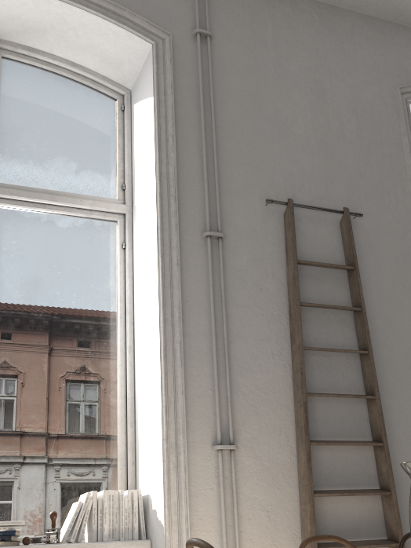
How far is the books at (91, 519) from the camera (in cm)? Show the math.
Opposite edges: (92, 490), (91, 542)
Real span ~ 25.7 cm
Apparent span = sqrt((92 - 91)**2 + (542 - 490)**2) = 52 px
Focal length ~ 700 px
Distance from the camera = focal length * real span / apparent span = 700 * 25.7 / 52 = 346.0 cm
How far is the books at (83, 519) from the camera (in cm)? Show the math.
Opposite edges: (90, 494), (78, 542)
Real span ~ 24.8 cm
Apparent span = sqrt((90 - 78)**2 + (542 - 494)**2) = 49 px
Distance from the camera = focal length * real span / apparent span = 700 * 24.8 / 49 = 354.3 cm
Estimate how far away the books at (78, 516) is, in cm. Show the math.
Opposite edges: (82, 494), (71, 542)
Real span ~ 24.5 cm
Apparent span = sqrt((82 - 71)**2 + (542 - 494)**2) = 49 px
Distance from the camera = focal length * real span / apparent span = 700 * 24.5 / 49 = 350.0 cm
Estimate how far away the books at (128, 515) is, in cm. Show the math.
Opposite edges: (126, 490), (129, 540)
Real span ~ 25.7 cm
Apparent span = sqrt((129 - 126)**2 + (540 - 490)**2) = 50 px
Distance from the camera = focal length * real span / apparent span = 700 * 25.7 / 50 = 359.8 cm
